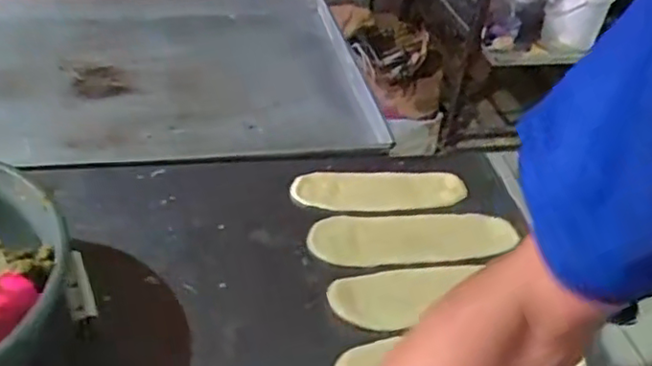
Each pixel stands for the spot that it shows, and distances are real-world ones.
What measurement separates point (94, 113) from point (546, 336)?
66.0 cm

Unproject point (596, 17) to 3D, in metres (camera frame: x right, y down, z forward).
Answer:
(0.888, -0.542, 2.111)

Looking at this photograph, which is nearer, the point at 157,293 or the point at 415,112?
the point at 157,293

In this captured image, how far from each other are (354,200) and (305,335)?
0.176 metres

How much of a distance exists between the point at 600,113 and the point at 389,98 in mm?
1849

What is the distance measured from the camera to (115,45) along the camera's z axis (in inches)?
40.29

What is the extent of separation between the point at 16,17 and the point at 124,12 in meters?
0.181

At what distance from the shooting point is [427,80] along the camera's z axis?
222.2 cm

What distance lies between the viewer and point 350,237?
0.650 m

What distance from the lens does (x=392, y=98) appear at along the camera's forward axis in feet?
7.008

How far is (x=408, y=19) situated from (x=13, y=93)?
1663mm

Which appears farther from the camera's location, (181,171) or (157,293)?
(181,171)

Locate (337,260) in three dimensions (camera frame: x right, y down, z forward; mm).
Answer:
(11, 75, 631)

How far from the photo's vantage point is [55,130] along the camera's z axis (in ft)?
2.548

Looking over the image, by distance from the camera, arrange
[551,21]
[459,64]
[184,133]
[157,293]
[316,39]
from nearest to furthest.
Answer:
[157,293] → [184,133] → [316,39] → [551,21] → [459,64]

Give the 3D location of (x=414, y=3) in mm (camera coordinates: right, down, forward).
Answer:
(319, -647, 2313)

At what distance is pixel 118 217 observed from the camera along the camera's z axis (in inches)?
25.07

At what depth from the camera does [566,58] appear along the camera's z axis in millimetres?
2086

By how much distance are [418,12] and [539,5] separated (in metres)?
0.413

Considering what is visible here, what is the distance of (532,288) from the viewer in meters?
0.343

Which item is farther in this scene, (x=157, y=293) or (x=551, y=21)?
(x=551, y=21)

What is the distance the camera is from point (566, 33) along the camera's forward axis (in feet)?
6.722

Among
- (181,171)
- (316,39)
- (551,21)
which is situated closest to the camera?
(181,171)
